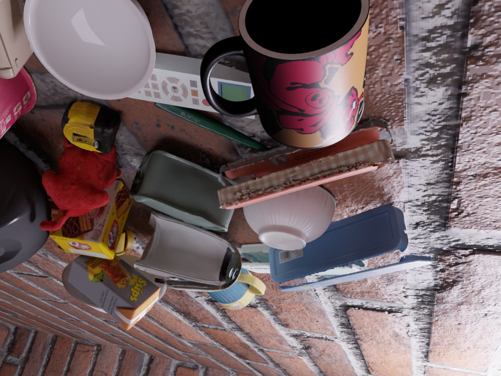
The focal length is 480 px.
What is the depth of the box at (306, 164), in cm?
49.3
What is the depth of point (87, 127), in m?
0.534
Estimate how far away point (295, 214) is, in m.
0.576
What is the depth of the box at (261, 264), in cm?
75.5
